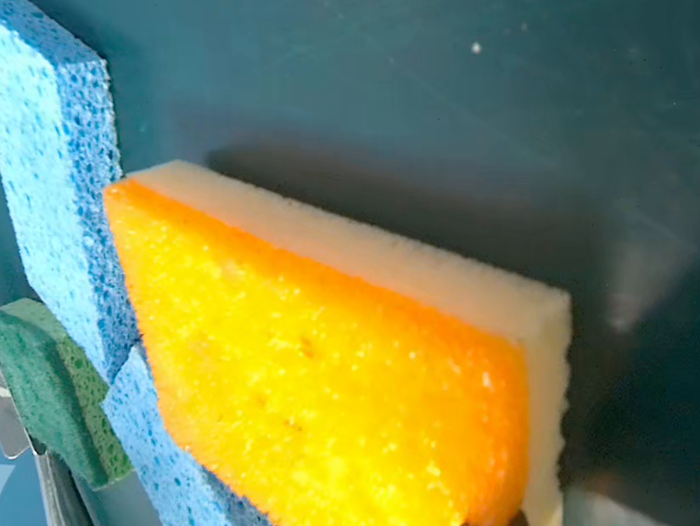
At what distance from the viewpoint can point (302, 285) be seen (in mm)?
101

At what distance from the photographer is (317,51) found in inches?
4.42

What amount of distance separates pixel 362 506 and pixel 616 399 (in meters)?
0.050

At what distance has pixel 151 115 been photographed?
17.6cm

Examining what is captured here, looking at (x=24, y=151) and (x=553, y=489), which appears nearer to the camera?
(x=553, y=489)

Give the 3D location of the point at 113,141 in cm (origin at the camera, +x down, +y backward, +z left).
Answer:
(-3.6, -19.8, 7.1)

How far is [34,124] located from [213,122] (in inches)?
3.43

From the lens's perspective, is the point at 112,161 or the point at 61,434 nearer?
the point at 112,161

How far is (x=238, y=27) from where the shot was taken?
0.426 feet

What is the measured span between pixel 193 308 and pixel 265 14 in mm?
59

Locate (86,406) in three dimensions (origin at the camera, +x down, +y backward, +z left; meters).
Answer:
(0.058, -0.290, 0.111)

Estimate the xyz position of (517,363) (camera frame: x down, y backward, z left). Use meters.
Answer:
(0.012, -0.075, -0.023)

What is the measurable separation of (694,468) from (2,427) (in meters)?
0.484

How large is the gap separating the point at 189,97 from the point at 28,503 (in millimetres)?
552

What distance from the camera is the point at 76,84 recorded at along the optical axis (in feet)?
0.605

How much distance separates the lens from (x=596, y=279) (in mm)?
80

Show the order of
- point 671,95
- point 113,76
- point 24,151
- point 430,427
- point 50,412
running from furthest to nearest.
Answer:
point 50,412 → point 24,151 → point 113,76 → point 430,427 → point 671,95

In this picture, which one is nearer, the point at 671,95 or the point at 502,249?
the point at 671,95

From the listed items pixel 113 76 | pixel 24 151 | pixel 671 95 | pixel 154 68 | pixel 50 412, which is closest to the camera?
pixel 671 95

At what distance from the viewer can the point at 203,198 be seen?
131 mm

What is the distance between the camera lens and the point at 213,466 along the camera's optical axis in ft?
0.499

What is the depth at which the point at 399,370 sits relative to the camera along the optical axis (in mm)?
88
